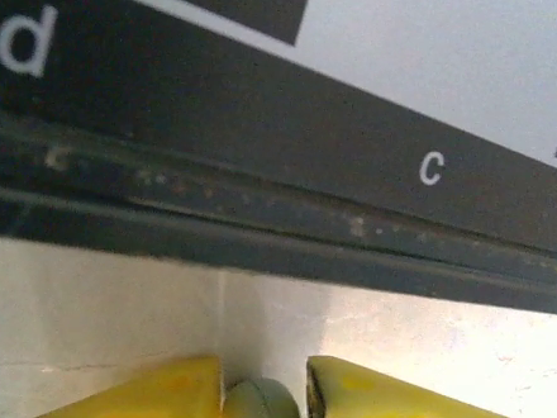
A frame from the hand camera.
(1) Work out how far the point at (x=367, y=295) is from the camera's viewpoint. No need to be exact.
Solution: 11 centimeters
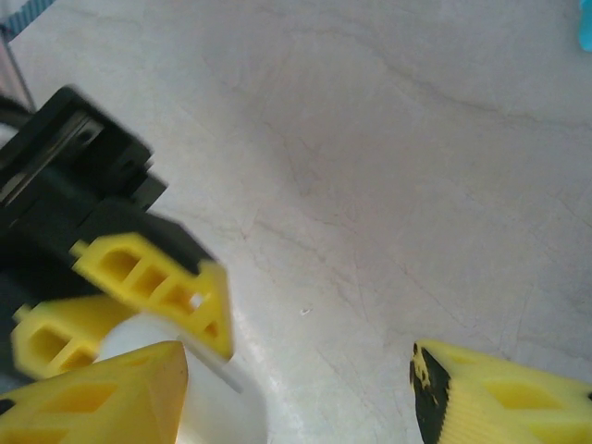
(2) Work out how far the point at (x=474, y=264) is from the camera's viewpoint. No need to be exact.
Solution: 29 centimeters
